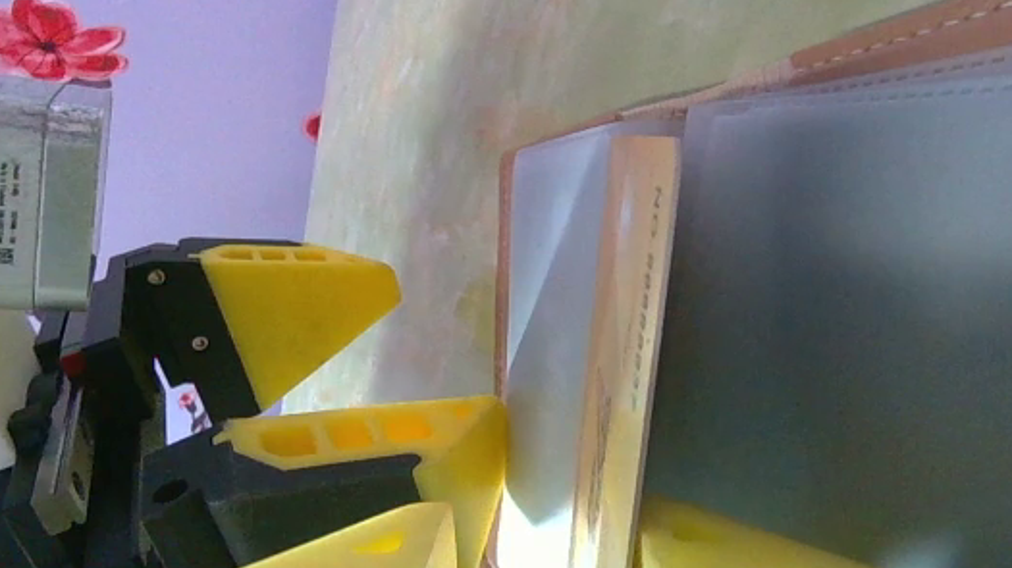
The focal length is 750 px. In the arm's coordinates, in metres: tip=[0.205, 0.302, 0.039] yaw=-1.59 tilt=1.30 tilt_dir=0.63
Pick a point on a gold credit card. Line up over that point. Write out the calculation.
Gold credit card: pixel (625, 413)
Going straight down, the gripper lands at: (589, 534)
Gap right in the image ≈ 0.016 m
Gap up in the image ≈ 0.012 m
Image right, in the arm's axes = (cos(yaw), sin(yaw)) = (cos(-1.59), sin(-1.59)) = (-0.019, -1.000)
Image up, in the arm's axes = (-sin(yaw), cos(yaw)) = (1.000, -0.019)
Move = gap right × image right + gap up × image up = 0.016 × (-0.019, -1.000) + 0.012 × (1.000, -0.019) = (0.012, -0.016) m
New position = tip + move = (0.205, 0.302) + (0.012, -0.016) = (0.217, 0.286) m
Distance to move = √(0.012² + (-0.016)²) = 0.02000 m
Lined up before the move (within 0.02 m)? 0.02000 ≥ 0.02, so no
